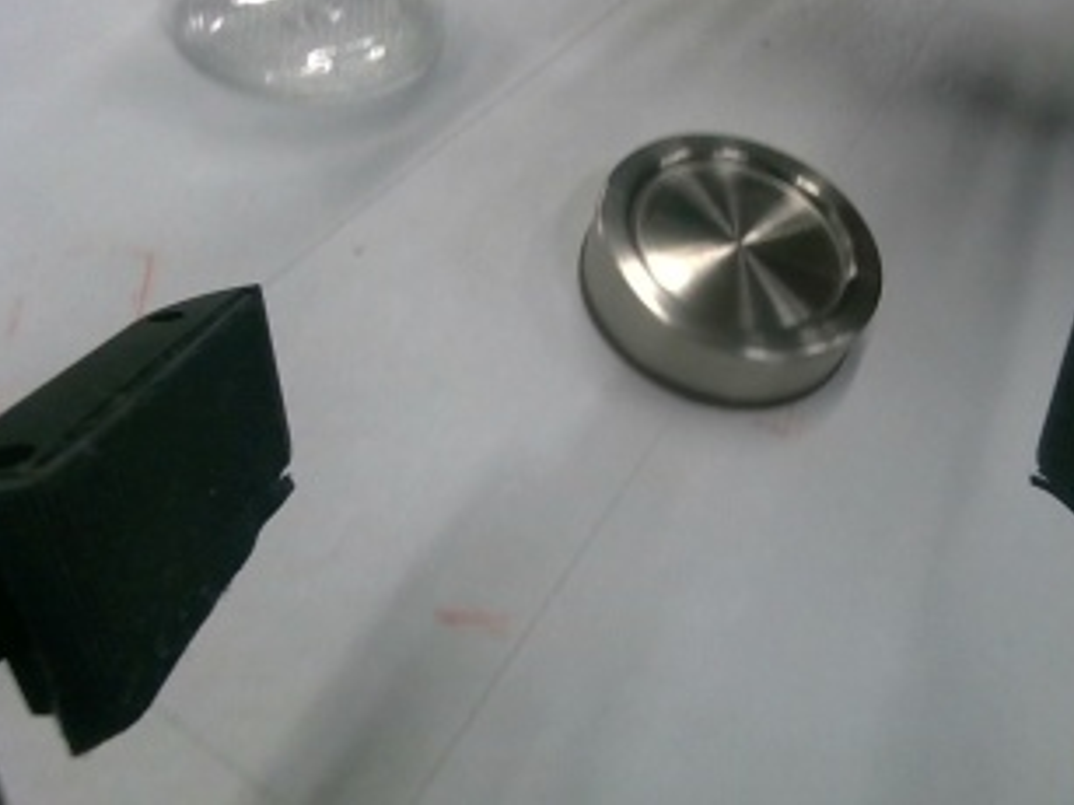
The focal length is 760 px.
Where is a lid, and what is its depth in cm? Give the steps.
Pixel: (729, 267)
Endpoints: (598, 204), (858, 334)
Apparent size = sqrt((858 - 598)**2 + (334 - 204)**2) = 291 px
Real size ~ 6.8 cm
Depth = focal length * real size / apparent size = 760 * 6.8 / 291 = 17.8 cm
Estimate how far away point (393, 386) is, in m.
0.162
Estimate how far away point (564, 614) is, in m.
0.144
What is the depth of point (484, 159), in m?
0.203
